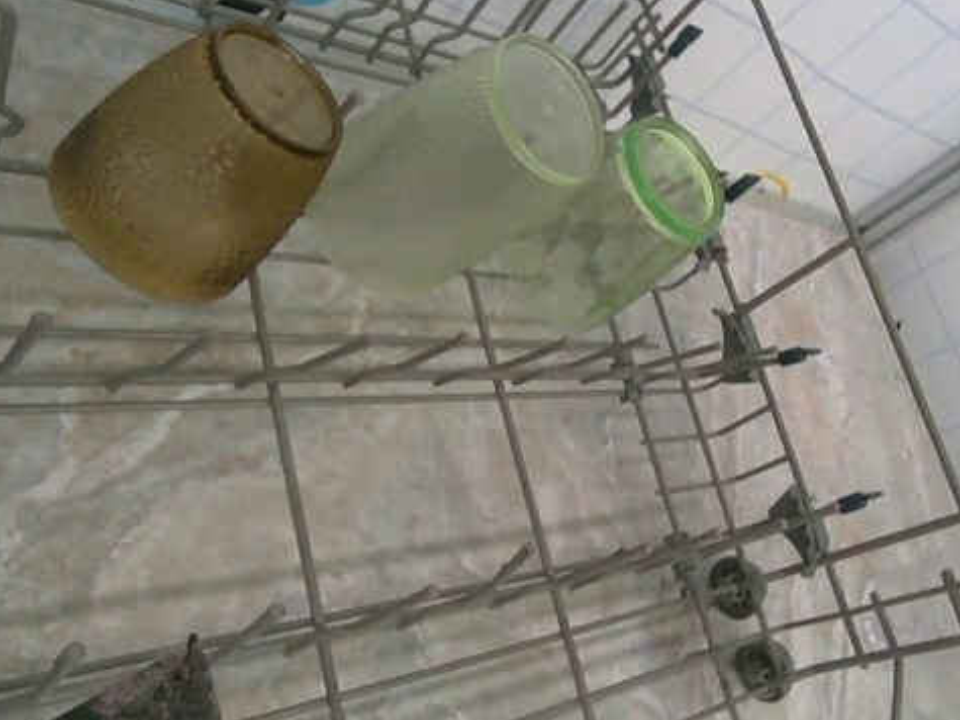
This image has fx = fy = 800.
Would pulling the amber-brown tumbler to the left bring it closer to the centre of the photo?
no
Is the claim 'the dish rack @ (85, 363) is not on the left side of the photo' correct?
no
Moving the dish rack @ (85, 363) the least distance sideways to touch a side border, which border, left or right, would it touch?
left
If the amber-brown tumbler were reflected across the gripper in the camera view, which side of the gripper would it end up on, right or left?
right
